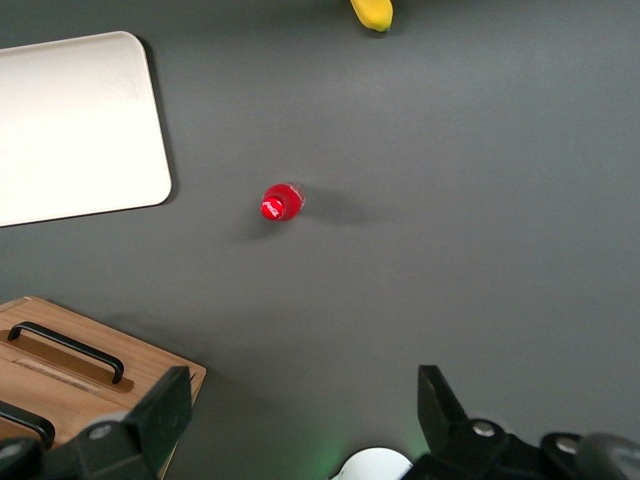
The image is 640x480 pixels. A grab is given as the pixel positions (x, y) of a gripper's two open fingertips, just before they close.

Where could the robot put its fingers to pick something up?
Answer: [[272, 178], [287, 233]]

